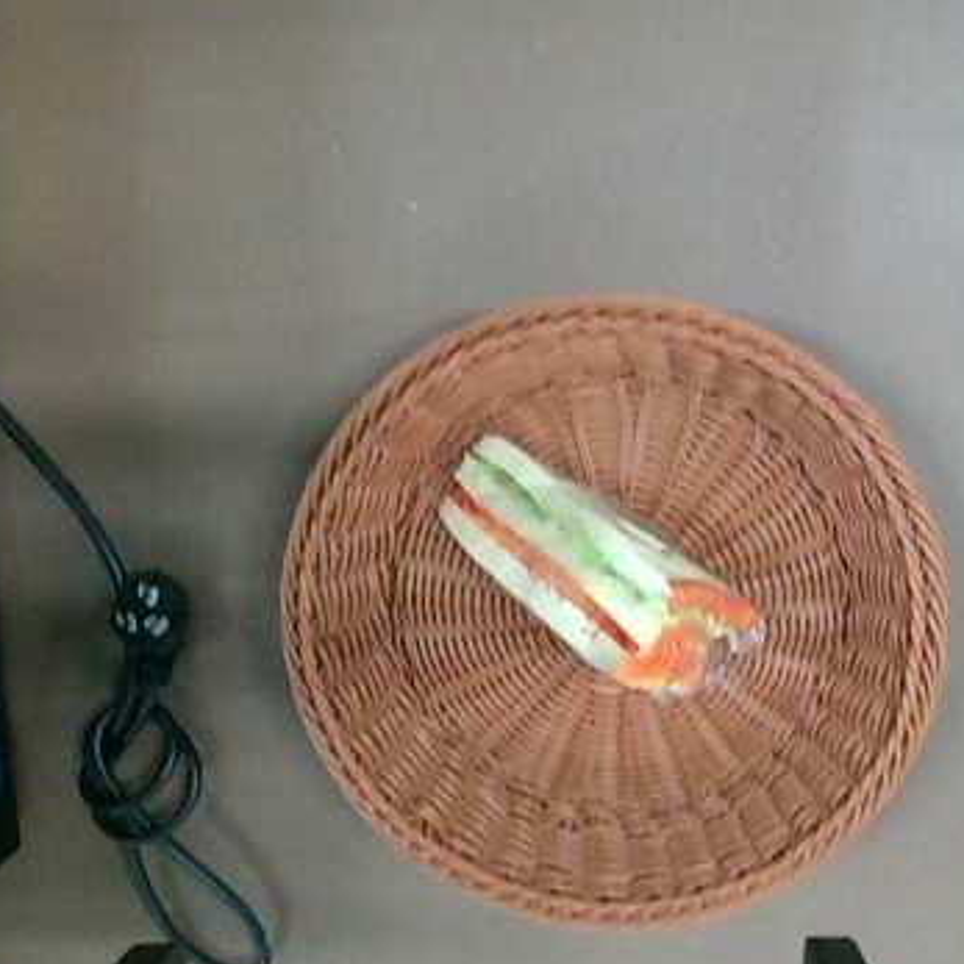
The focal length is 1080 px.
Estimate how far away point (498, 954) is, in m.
0.574
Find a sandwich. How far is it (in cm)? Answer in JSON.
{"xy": [595, 570], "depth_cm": 42.1}
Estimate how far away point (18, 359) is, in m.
0.507
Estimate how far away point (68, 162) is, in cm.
48.6
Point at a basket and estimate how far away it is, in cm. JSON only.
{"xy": [365, 676], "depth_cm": 50.8}
